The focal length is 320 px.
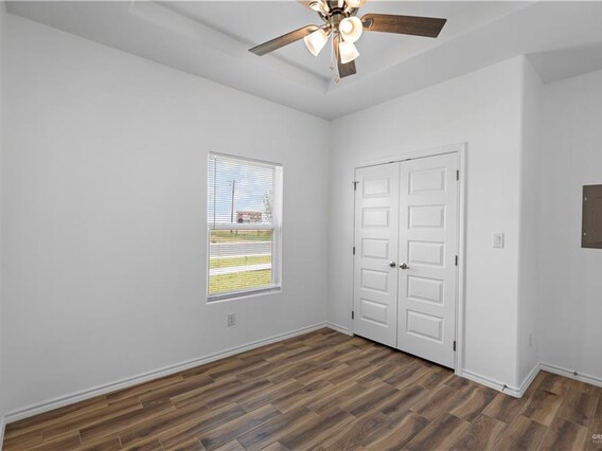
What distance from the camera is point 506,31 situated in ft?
7.49

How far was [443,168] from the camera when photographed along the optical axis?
3.11 metres

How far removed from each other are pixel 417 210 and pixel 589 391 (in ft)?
6.88

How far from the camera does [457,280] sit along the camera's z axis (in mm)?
2987

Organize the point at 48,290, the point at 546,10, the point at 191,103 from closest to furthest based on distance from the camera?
1. the point at 546,10
2. the point at 48,290
3. the point at 191,103

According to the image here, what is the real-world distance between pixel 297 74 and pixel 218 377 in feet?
9.80

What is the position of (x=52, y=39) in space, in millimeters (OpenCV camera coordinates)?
(-1797, -1350, 2425)

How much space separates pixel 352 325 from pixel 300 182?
1893 millimetres

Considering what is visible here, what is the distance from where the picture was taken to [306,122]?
4.07 metres

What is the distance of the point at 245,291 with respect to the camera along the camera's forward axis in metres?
3.59

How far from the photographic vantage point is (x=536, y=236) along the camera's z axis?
297cm

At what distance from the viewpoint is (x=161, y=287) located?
2.94 meters

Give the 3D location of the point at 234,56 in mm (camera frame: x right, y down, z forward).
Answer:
(-557, -1436, 2775)

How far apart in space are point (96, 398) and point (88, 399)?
55 mm

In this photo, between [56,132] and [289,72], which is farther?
[289,72]

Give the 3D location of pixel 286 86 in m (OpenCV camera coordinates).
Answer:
(-0.14, -1.42, 3.32)

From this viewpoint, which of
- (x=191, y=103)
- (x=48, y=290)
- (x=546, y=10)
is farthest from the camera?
(x=191, y=103)

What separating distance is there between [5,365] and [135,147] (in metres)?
1.79

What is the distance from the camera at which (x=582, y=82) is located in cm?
281

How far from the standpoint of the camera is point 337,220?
4210 mm

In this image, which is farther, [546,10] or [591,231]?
[591,231]

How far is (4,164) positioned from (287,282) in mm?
2677
